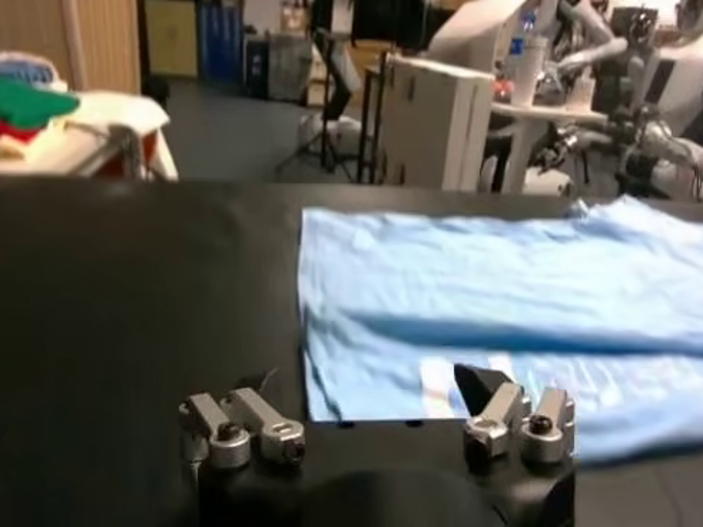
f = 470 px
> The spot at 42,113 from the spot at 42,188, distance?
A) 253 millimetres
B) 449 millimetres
A
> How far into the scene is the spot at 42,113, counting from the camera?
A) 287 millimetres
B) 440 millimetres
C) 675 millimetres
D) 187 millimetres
C
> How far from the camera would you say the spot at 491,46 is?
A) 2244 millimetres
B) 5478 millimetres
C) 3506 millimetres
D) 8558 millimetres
A
